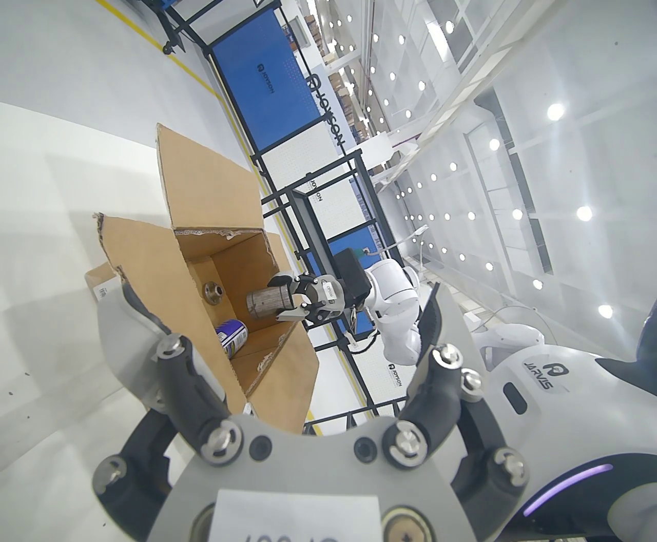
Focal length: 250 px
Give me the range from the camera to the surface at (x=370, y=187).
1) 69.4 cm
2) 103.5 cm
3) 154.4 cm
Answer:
2)
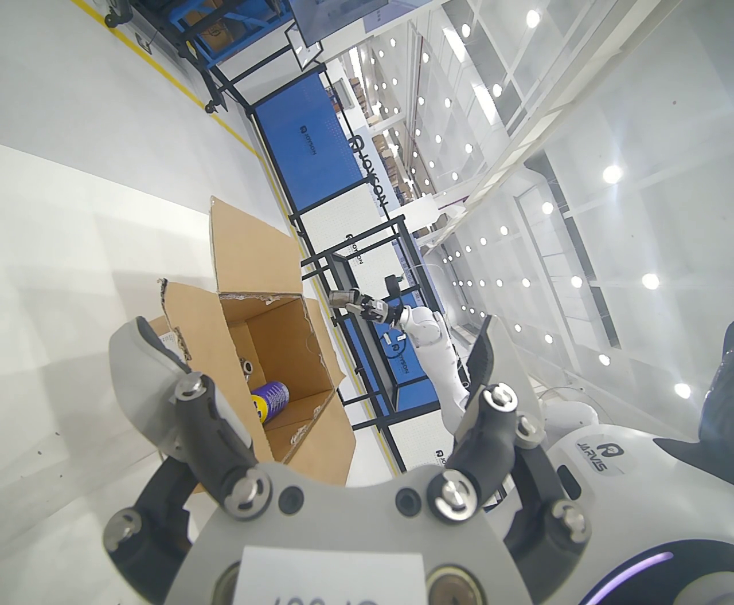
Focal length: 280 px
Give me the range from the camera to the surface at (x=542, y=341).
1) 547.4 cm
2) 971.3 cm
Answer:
1)
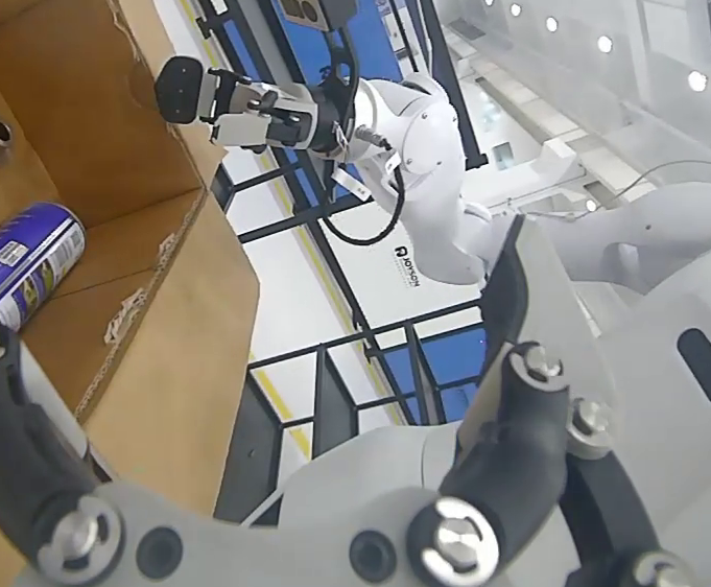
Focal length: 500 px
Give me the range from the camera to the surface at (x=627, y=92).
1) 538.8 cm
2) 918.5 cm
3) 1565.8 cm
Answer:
1)
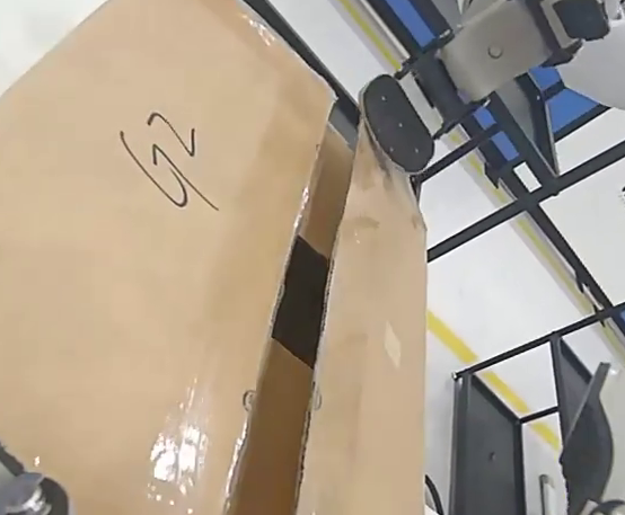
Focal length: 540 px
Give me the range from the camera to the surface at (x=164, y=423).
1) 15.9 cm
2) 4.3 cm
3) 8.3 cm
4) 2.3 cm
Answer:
1)
